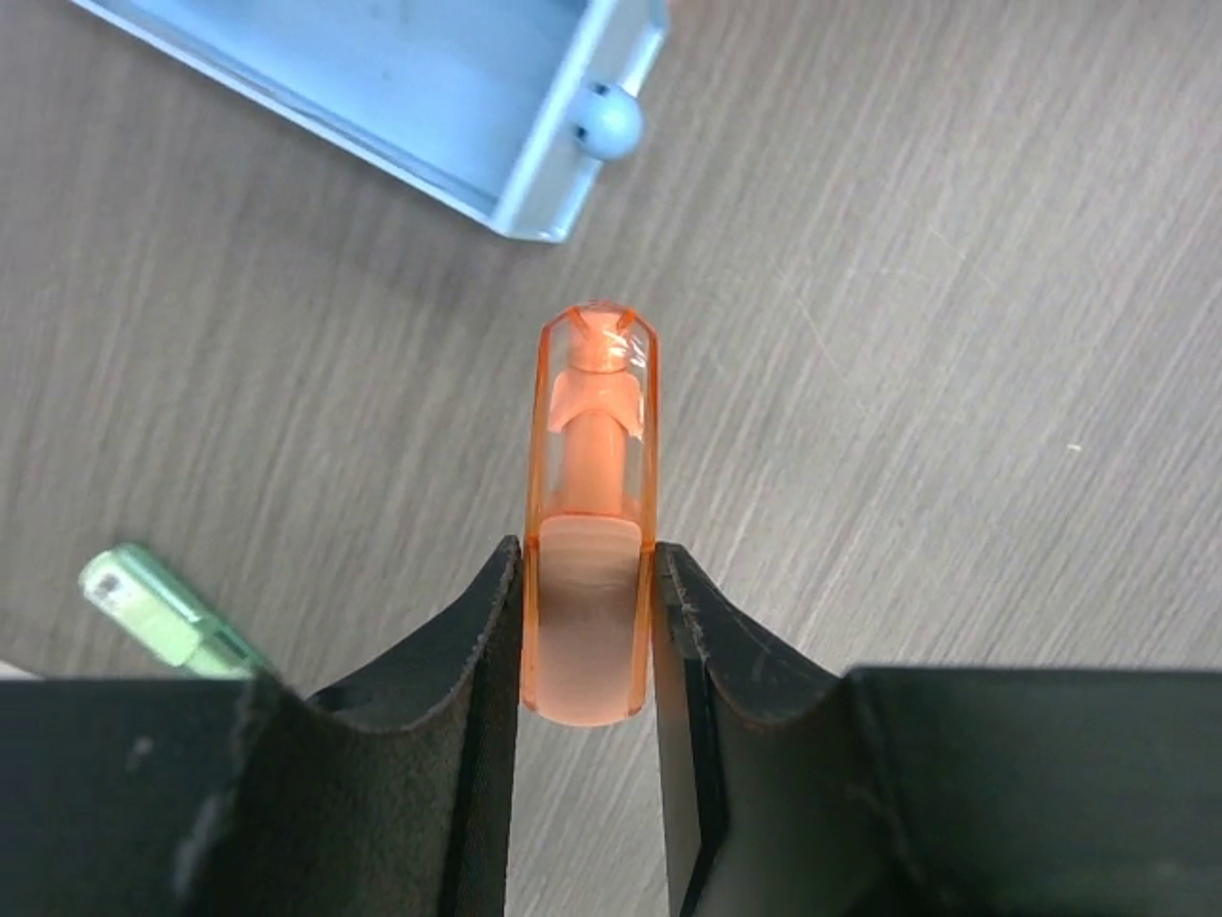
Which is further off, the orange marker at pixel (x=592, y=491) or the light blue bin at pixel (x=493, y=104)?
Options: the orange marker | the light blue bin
the light blue bin
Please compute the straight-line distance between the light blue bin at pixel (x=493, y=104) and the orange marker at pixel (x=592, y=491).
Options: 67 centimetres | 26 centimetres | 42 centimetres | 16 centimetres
16 centimetres
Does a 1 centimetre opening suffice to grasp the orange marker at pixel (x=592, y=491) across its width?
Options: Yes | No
No
